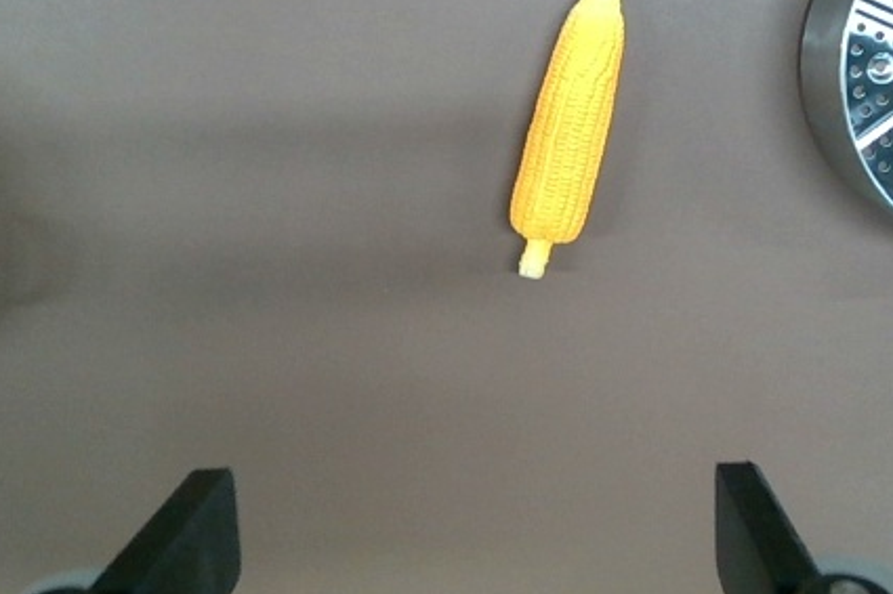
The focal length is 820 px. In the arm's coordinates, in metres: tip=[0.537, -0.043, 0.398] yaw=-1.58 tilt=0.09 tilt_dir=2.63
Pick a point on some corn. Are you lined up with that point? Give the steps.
Corn: pixel (572, 120)
Where the gripper would land: (534, 166)
Error right in the image ≈ 0.025 m
Error up in the image ≈ 0.030 m
Image right, in the arm's axes = (cos(yaw), sin(yaw)) = (cos(-1.58), sin(-1.58)) = (-0.009, -1.000)
Image up, in the arm's axes = (-sin(yaw), cos(yaw)) = (1.000, -0.009)
Move = error right · image right + error up · image up = 0.025 · (-0.009, -1.000) + 0.030 · (1.000, -0.009) = (0.030, -0.025) m
Goal = tip + move = (0.537, -0.043) + (0.030, -0.025) = (0.567, -0.068) m
Distance to move = √(0.030² + (-0.025)²) = 0.039 m
Lined up (within 0.02 m)? 0.039 ≥ 0.02, so no
